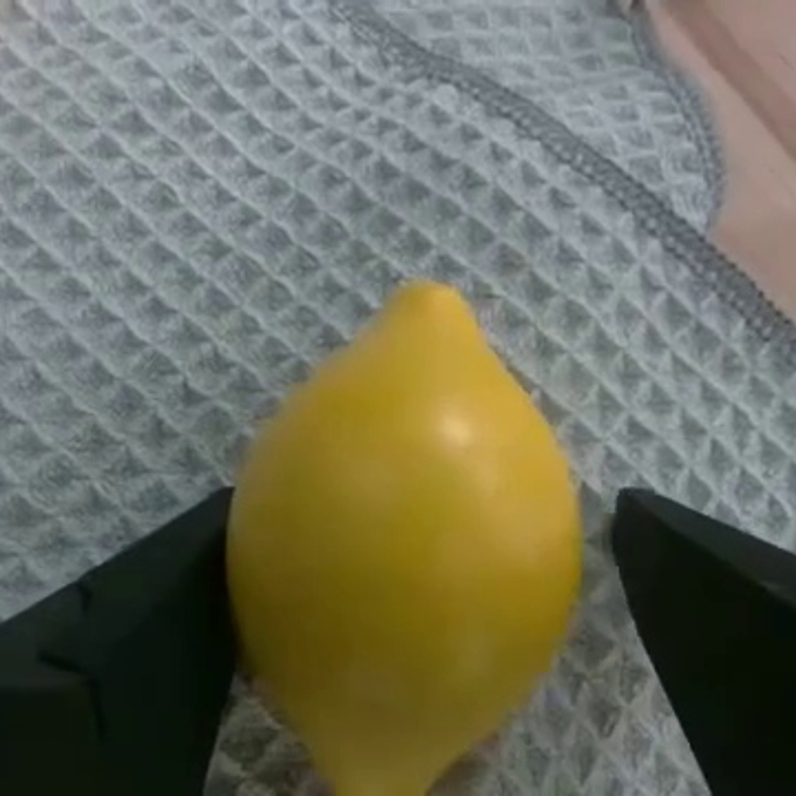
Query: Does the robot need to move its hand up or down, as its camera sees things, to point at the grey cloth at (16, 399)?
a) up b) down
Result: a
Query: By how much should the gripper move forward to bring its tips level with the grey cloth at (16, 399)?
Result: 5 millimeters
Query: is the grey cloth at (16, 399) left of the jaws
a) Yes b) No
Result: a
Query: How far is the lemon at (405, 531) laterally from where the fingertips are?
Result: 8 millimeters to the left
